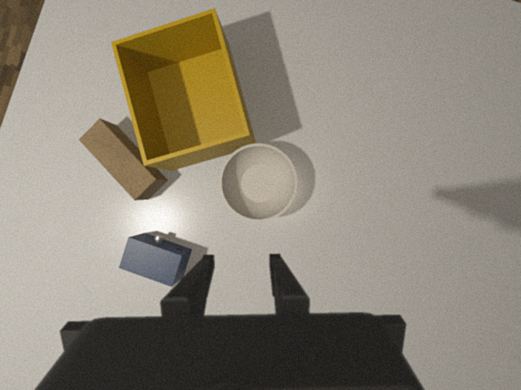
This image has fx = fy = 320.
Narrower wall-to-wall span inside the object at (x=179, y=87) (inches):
4.2
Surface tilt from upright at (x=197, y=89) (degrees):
90
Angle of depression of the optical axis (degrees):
85
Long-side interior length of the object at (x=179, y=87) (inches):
5.0
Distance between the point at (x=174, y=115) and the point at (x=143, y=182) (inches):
3.8
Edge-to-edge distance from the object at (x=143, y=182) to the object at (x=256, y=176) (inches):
2.9
